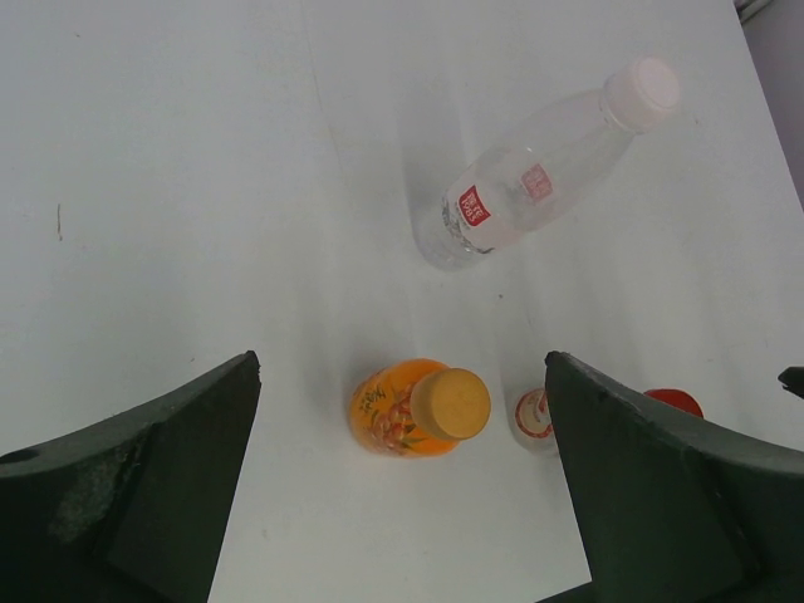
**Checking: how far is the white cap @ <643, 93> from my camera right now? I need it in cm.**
23.1 cm.

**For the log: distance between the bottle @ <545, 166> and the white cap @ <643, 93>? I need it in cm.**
6.6 cm.

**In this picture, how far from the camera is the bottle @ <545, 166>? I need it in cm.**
28.5 cm.

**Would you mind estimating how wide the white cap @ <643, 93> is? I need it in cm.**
3.6 cm.

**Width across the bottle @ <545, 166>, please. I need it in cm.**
5.9 cm.

